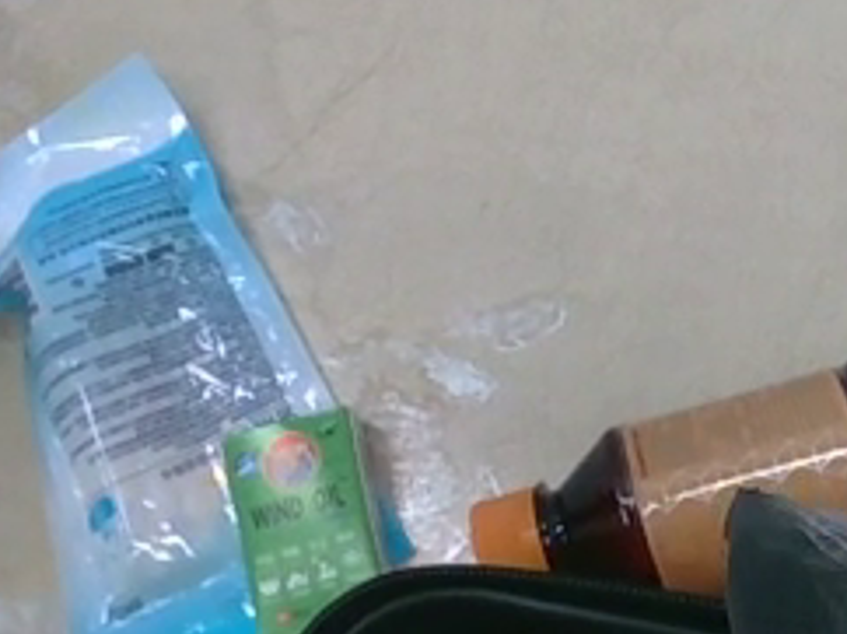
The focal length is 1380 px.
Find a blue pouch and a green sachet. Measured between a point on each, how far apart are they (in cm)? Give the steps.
Blue pouch: pixel (131, 362), depth ≈ 38.6 cm
Green sachet: pixel (302, 520), depth ≈ 35.1 cm
Offset in the image plane ≈ 6.3 cm
Depth offset = 38.6 - 35.1 = 3.5 cm
Straight-line distance = sqrt(offset in the image plane^2 + depth offset^2) = sqrt(6.3^2 + 3.5^2) = 7.2 cm
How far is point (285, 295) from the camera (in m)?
0.394
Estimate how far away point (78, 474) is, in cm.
37.9
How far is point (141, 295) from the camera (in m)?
0.394
